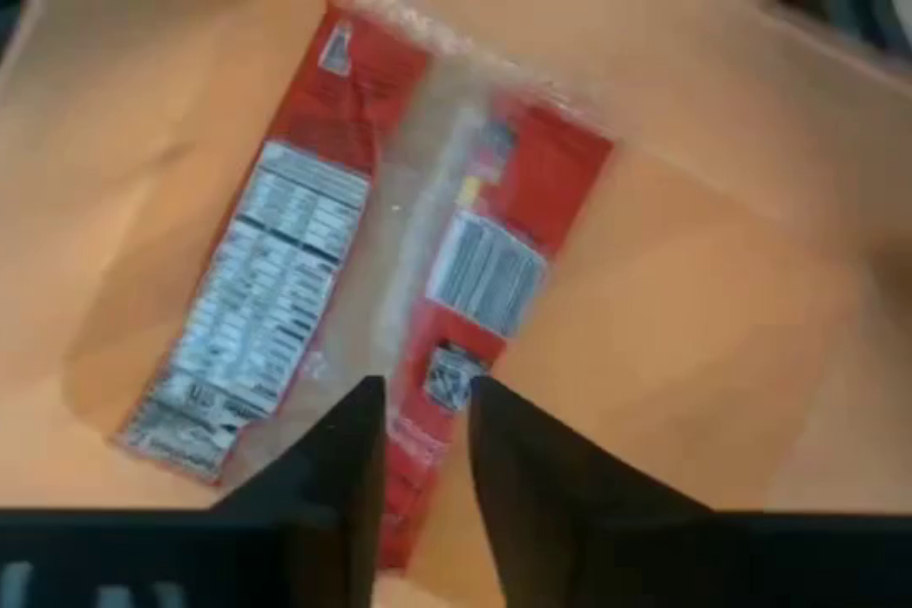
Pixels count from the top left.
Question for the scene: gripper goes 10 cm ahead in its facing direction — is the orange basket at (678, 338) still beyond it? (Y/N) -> N
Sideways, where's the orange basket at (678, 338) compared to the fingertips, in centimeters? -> right: 9.1
